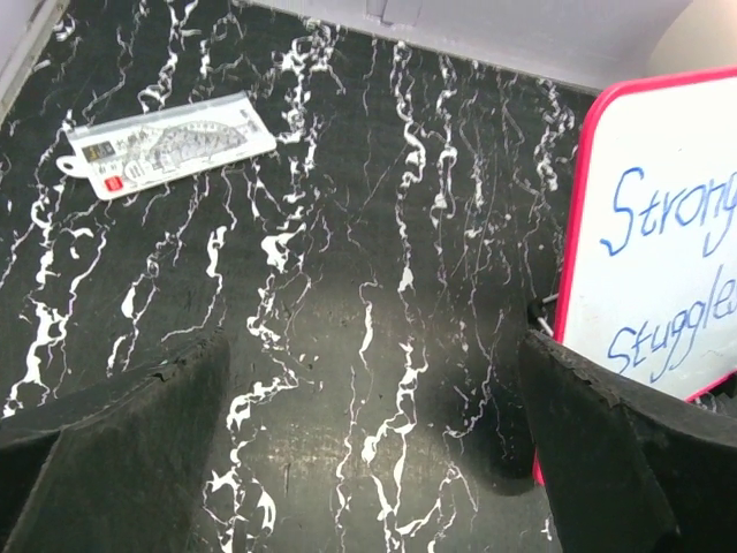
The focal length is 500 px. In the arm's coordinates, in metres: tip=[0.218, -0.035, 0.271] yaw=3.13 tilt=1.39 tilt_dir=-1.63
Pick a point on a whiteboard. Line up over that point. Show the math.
Whiteboard: at (729, 152)
Where the gripper would land: (283, 468)
Error right in the picture ≈ 0.256 m
Error up in the picture ≈ 0.179 m
Picture right, in the arm's axes = (cos(yaw), sin(yaw)) = (cos(3.13), sin(3.13)) = (-1.000, 0.012)
Picture up, in the arm's axes = (-sin(yaw), cos(yaw)) = (-0.012, -1.000)
Move = error right × picture right + error up × picture up = 0.256 × (-1.000, 0.012) + 0.179 × (-0.012, -1.000) = (-0.258, -0.176) m
Goal = tip + move = (0.218, -0.035) + (-0.258, -0.176) = (-0.040, -0.211) m
Distance to move = √((-0.258)² + (-0.176)²) = 0.312 m
Lined up before moving (within 0.02 m)? 0.312 ≥ 0.02, so no
